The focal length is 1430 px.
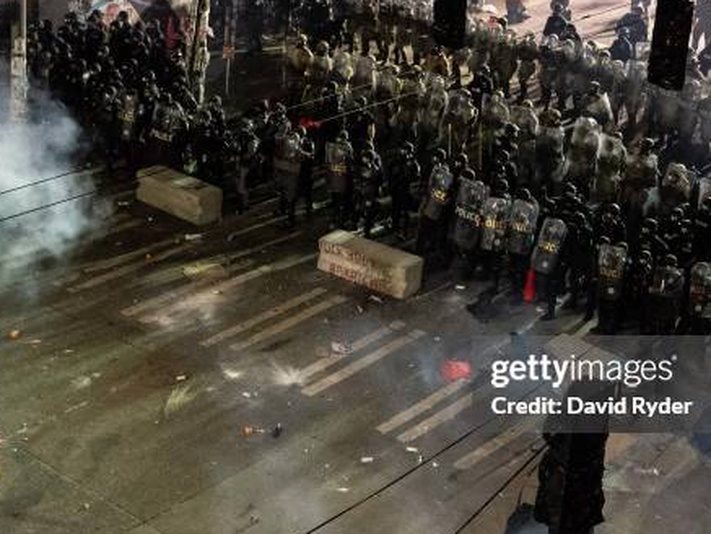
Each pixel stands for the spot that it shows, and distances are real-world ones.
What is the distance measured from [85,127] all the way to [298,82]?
379 centimetres

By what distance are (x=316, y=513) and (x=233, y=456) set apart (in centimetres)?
128

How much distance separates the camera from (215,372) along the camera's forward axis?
53.2 ft

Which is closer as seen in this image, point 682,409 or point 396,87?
point 682,409

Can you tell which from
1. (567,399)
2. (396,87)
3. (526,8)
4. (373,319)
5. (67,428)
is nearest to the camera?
(567,399)

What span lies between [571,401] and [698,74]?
13201 millimetres

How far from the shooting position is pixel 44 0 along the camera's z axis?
25897 millimetres

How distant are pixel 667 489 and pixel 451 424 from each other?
7.92 ft

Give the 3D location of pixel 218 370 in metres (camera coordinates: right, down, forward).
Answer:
(-1.55, 1.17, 16.26)

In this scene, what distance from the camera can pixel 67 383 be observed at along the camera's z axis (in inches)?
620

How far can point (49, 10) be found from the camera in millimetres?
26052

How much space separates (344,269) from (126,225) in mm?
3295

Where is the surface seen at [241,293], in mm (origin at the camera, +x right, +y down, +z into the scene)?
(-1436, 339, 18091)

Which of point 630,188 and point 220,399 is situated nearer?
point 220,399

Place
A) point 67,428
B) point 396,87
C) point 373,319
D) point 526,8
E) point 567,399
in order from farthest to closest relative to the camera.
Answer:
point 526,8 → point 396,87 → point 373,319 → point 67,428 → point 567,399

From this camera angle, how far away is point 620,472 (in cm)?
1488

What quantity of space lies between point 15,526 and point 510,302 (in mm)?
7462

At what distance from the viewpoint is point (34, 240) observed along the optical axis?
62.7 ft

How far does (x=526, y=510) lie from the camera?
13875 mm

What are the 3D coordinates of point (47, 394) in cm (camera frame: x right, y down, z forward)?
(-332, 138, 1552)

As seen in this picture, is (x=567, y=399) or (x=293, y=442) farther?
(x=293, y=442)

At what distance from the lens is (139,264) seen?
18650mm

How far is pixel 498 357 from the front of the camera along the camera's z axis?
16.9 m
